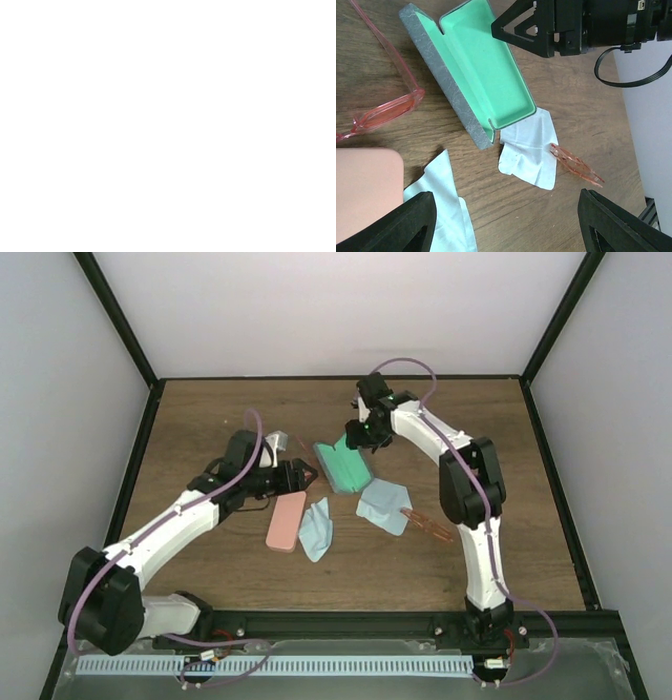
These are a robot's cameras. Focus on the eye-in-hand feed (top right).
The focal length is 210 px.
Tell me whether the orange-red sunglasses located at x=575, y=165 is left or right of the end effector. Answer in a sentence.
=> To bring the tool in line with the orange-red sunglasses located at x=575, y=165, nudge it right.
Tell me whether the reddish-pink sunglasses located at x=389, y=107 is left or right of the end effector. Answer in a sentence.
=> To bring the tool in line with the reddish-pink sunglasses located at x=389, y=107, nudge it left.
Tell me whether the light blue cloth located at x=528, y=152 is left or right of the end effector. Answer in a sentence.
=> To bring the tool in line with the light blue cloth located at x=528, y=152, nudge it right.
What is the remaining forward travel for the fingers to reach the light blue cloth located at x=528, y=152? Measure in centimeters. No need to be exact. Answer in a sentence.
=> The gripper's remaining advance to be level with the light blue cloth located at x=528, y=152 is 21 centimeters.
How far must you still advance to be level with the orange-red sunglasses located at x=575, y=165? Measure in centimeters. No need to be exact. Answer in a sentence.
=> Along the gripper's pointing direction, the orange-red sunglasses located at x=575, y=165 lies ahead of the fingertips by 26 centimeters.
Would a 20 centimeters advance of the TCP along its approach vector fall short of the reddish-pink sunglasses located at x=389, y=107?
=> No.
